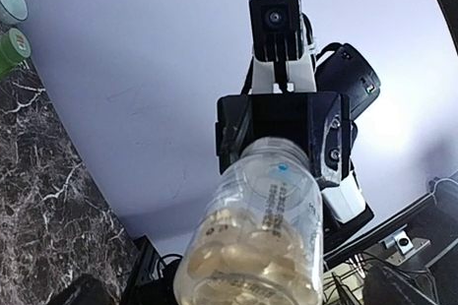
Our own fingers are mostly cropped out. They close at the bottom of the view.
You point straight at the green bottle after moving 30.0 centimetres left and 1.0 centimetres up.
